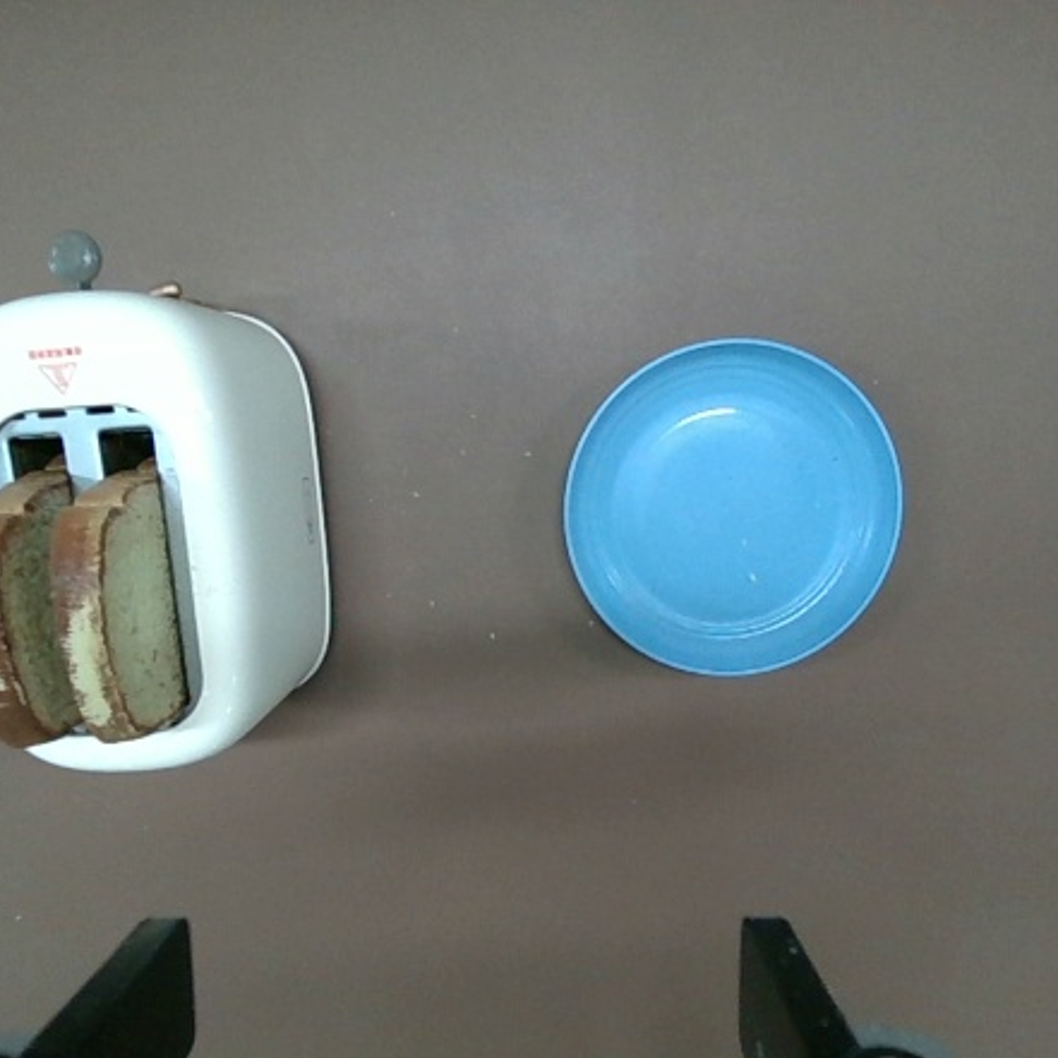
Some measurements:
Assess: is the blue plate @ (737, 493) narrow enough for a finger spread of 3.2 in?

No

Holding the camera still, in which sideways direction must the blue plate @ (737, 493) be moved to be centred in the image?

Left

